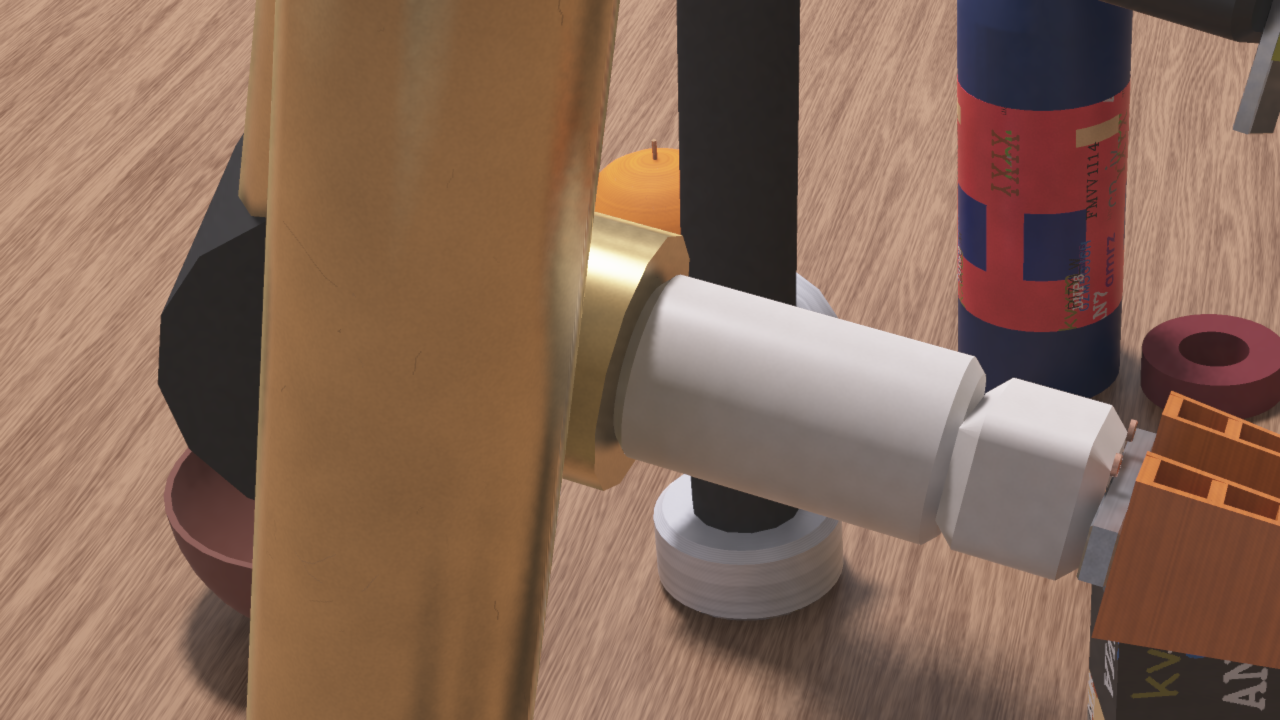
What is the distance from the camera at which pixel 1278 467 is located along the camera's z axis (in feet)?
1.682

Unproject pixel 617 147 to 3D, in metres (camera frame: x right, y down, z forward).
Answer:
(-0.013, -0.123, 1.363)

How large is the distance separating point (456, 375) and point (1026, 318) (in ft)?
2.223

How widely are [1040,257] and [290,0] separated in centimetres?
69.2

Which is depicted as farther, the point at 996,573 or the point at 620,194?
the point at 620,194

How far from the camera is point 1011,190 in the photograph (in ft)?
3.402

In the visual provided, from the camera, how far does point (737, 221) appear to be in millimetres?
881

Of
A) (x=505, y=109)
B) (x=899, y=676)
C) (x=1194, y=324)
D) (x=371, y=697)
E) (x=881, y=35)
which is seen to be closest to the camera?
(x=505, y=109)

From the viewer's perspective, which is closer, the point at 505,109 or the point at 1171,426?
the point at 505,109

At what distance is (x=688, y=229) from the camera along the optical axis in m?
0.896

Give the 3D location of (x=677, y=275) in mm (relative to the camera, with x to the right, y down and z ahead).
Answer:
(8, -19, 526)

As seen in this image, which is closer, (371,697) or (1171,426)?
(371,697)

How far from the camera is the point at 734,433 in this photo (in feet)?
1.660

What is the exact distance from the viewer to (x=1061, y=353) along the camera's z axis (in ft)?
3.524

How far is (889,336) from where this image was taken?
513 millimetres

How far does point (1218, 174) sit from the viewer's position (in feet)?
4.195

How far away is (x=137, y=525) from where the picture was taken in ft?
3.468

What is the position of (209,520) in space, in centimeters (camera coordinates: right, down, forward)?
(-18.3, 6.8, 99.7)

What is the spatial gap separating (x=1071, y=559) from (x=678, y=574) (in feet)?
1.585

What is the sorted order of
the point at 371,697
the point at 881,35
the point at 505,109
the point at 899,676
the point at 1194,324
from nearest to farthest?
1. the point at 505,109
2. the point at 371,697
3. the point at 899,676
4. the point at 1194,324
5. the point at 881,35

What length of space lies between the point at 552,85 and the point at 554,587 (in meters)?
0.611

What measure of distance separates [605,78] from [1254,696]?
1.084ft

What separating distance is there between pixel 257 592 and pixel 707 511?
0.498 metres
